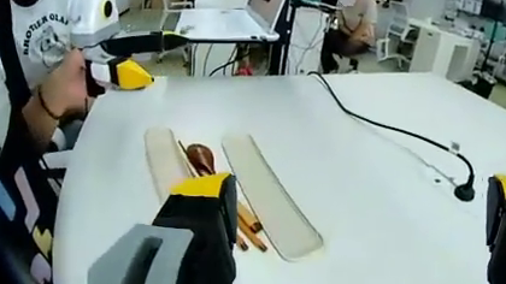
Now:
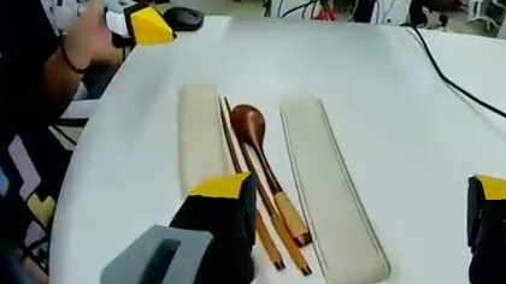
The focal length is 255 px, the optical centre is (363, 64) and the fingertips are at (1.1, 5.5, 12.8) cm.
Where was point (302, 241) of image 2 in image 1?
[255, 228]
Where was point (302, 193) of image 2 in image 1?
[249, 197]
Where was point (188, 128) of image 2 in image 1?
[155, 163]
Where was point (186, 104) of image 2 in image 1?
[150, 145]
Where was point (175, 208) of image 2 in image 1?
[156, 210]
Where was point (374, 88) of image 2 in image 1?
[290, 124]
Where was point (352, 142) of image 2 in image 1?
[279, 162]
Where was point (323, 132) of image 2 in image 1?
[257, 158]
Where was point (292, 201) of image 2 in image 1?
[242, 203]
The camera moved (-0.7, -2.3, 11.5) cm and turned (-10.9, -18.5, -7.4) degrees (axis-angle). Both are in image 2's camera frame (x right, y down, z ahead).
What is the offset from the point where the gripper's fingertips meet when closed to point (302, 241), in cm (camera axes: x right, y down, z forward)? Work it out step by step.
In image 1: (255, 228)
Lens distortion: large, but it has little effect on this depth
With the camera's turn undone = (255, 228) rotated by (10.9, 18.5, 7.4) degrees = (335, 149)
Shift in y = 149 − 241 = -92 px
Pixels from centre = 149 − 64 = 85 px
Depth = (focal length × move down − pixels from centre × move ahead) ÷ shift = (255 × (-2.3) − 85 × 11.5) ÷ (-92) = (-586.5 − 977.5) ÷ (-92) = -1564 ÷ (-92) = 17.0 cm
Right of the camera ≈ -5.0 cm
Down from the camera ≈ 14.8 cm
Offset = (right, down, depth) − fingertips = (-5.0, 14.8, 17.0) − (1.1, 5.5, 12.8) = (-6.1, 9.3, 4.2) cm
Would the fingertips close on that exact spot? no
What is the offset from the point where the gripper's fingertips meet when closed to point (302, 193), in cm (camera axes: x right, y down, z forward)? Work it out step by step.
In image 1: (249, 197)
Lens distortion: too large to triangulate
Depth ≈ 21.4 cm
Right of the camera ≈ -5.7 cm
Down from the camera ≈ 12.2 cm
Offset = (right, down, depth) − fingertips = (-5.7, 12.2, 21.4) − (1.1, 5.5, 12.8) = (-6.8, 6.7, 8.6) cm
Would the fingertips close on that exact spot? no
